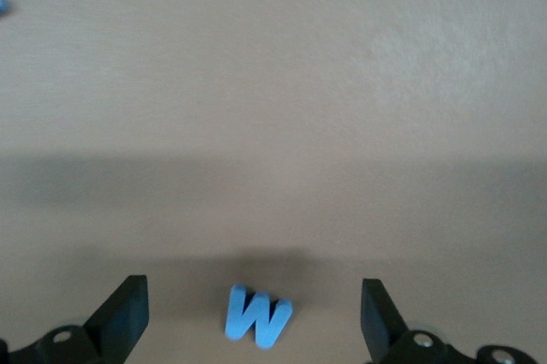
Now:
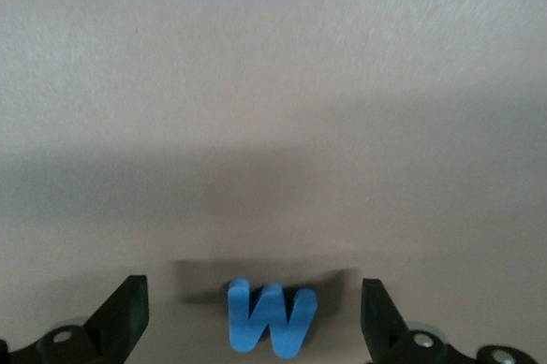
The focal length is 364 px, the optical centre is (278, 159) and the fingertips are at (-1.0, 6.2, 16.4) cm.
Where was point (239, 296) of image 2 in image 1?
[237, 297]
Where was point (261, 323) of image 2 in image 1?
[251, 319]
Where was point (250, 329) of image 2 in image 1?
[242, 323]
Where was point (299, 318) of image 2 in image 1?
[278, 319]
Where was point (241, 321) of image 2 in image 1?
[236, 315]
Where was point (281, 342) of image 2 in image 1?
[262, 336]
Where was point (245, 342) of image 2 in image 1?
[237, 332]
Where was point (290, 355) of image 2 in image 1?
[268, 345]
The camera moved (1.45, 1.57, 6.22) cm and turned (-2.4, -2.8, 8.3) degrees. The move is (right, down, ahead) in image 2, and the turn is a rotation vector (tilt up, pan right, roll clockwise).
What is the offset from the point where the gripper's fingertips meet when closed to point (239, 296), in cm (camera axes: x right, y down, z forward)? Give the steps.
Same point in image 1: (237, 297)
Lens distortion: small
Without the rotation = (237, 297) rotated by (2.4, 2.8, -8.3) degrees = (274, 283)
Parallax in x = 274 - 239 = 35 px
Pixels from centre = 274 - 278 = -4 px
Depth = (focal length · move right - pixels from centre · move ahead) / parallax = (364 · 1.45 - (-4) · 6.22) / 35 = (527.8 - (-24.88)) / 35 = 552.68 / 35 = 15.8 cm
Right of the camera = (x - centre x) · depth / focal length = (239 - 278) · 15.8 / 364 = -1.7 cm
Down from the camera = (y - centre y) · depth / focal length = (296 - 159) · 15.8 / 364 = 5.9 cm
From the fingertips = (right, down, depth) - fingertips = (-1.7, 5.9, 15.8) - (-1.0, 6.2, 16.4) = (-0.7, -0.3, -0.6) cm
Between the fingers? yes
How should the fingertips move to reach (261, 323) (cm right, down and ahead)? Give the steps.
Same point in image 1: (251, 319)
Lens distortion: small
Without the rotation = (251, 319) rotated by (2.4, 2.8, -8.3) degrees = (291, 302)
Parallax in x = 291 - 261 = 30 px
Pixels from centre = 291 - 278 = 13 px
Depth = (focal length · move right - pixels from centre · move ahead) / parallax = (364 · 1.45 - 13 · 6.22) / 30 = (527.8 - 80.86) / 30 = 446.94 / 30 = 14.9 cm
Right of the camera = (x - centre x) · depth / focal length = (261 - 278) · 14.9 / 364 = -0.7 cm
Down from the camera = (y - centre y) · depth / focal length = (323 - 159) · 14.9 / 364 = 6.7 cm
From the fingertips = (right, down, depth) - fingertips = (-0.7, 6.7, 14.9) - (-1.0, 6.2, 16.4) = (0.3, 0.5, -1.5) cm
Between the fingers? yes
